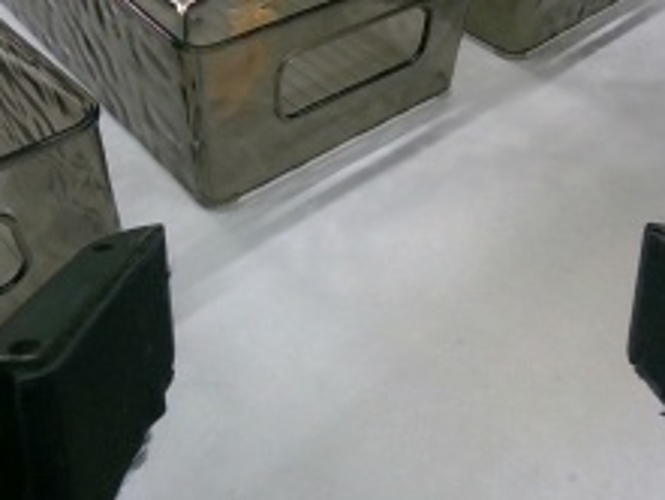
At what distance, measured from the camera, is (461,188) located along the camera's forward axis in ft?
0.94

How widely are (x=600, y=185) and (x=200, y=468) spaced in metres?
0.21

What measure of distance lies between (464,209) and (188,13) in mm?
201

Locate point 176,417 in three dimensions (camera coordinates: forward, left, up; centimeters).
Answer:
(20.9, 4.9, -5.2)

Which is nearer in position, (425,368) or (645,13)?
(425,368)

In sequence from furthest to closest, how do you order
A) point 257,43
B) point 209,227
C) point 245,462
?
point 209,227 > point 257,43 > point 245,462

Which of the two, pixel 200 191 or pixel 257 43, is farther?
pixel 200 191

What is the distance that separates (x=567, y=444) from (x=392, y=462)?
5.7 cm

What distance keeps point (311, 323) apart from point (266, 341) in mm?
17

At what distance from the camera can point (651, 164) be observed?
303 millimetres

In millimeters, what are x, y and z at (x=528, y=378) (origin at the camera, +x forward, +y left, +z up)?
(225, -67, -44)

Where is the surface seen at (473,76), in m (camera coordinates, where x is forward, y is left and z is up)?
(0.344, -0.076, 0.093)

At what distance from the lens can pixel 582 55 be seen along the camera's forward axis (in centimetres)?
36.5

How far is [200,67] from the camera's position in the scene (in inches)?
8.52

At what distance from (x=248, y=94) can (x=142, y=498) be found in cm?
13.7

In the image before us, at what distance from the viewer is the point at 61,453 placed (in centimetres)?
6.7

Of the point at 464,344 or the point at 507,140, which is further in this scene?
the point at 507,140

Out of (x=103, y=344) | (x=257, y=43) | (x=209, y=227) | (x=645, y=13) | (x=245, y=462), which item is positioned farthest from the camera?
(x=645, y=13)

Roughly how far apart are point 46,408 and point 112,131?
0.838 ft

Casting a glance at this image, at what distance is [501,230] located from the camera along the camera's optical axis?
270 millimetres

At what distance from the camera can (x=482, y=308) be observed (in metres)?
0.24

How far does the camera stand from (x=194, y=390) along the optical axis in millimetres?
216

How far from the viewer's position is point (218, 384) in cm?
21.8
